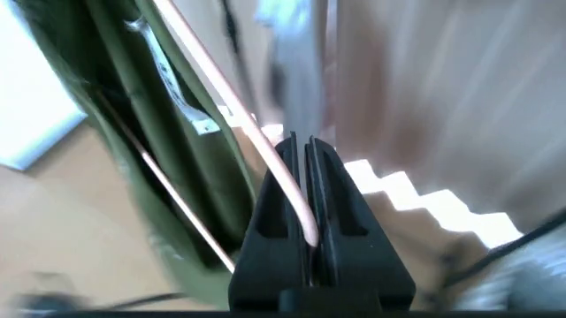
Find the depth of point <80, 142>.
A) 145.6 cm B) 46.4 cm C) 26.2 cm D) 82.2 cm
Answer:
A
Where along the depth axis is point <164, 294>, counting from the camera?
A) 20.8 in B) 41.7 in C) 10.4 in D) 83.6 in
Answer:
B
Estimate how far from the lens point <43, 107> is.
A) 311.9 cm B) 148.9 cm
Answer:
B
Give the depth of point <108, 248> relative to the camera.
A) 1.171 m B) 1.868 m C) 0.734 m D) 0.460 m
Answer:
A
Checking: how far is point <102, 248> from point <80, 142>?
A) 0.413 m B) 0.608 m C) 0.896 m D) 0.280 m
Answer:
B
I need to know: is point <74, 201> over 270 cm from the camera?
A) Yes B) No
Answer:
B
